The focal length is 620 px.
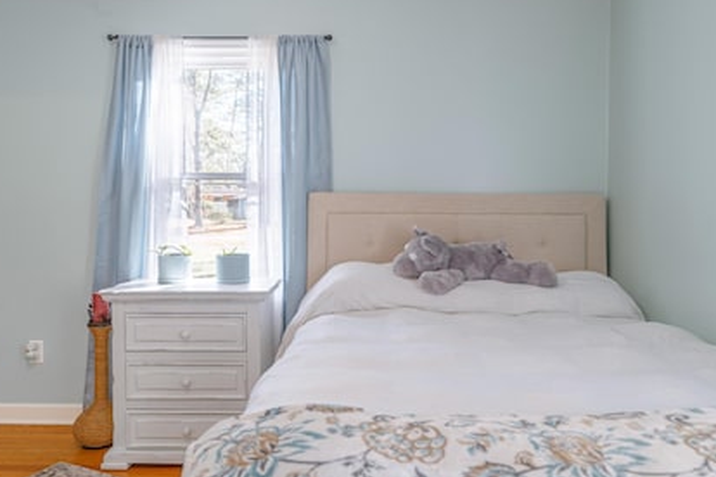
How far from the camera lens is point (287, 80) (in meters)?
3.30

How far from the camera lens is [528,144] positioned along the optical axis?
331cm

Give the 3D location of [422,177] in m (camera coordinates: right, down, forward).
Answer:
(0.35, -0.33, 3.34)

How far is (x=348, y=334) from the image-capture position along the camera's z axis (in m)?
2.28

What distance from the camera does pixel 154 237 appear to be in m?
3.40

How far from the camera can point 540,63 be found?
10.8 feet

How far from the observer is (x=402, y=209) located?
326 centimetres

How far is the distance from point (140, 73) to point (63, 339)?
151 centimetres

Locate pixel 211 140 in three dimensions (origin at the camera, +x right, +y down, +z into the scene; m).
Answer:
(-0.81, -0.54, 3.42)

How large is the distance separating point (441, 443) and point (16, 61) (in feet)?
10.8

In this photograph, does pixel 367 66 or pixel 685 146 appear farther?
pixel 367 66

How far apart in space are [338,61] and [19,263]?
2.06m

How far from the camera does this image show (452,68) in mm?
3296

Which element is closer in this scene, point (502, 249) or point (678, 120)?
point (678, 120)

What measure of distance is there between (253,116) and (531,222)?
5.22 feet

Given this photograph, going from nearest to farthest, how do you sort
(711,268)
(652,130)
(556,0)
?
(711,268) → (652,130) → (556,0)

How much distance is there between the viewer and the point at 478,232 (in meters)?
3.24

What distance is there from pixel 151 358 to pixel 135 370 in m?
0.09

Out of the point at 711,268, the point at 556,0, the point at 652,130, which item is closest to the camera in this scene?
the point at 711,268

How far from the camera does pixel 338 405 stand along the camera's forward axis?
146 cm

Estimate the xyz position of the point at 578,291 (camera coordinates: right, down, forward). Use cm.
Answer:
(98, 23, 279)

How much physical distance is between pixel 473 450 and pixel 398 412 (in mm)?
350
